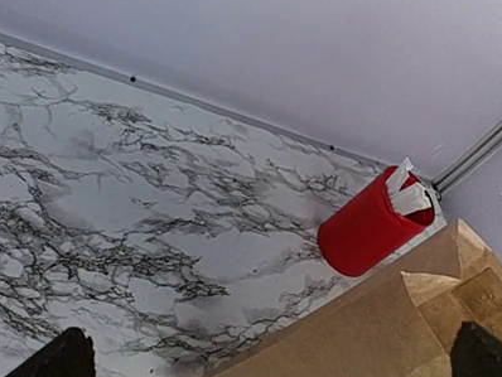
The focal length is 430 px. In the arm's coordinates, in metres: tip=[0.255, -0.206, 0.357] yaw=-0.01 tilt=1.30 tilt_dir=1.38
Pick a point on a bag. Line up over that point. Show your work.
Bag: pixel (365, 361)
Where the gripper would land: below the image
Error right in the image: about 0.119 m
Error up in the image: about 0.036 m
Image right, in the arm's axes = (cos(yaw), sin(yaw)) = (cos(-0.01), sin(-0.01)) = (1.000, -0.010)
Image up, in the arm's axes = (-sin(yaw), cos(yaw)) = (0.010, 1.000)
Move = error right * image right + error up * image up = 0.119 * (1.000, -0.010) + 0.036 * (0.010, 1.000) = (0.119, 0.035) m
New position = tip + move = (0.255, -0.206) + (0.119, 0.035) = (0.374, -0.171) m
Length of the move = sqrt(0.119^2 + 0.035^2) = 0.124 m
Lined up to begin with (within 0.02 m)? 0.124 >= 0.02, so no
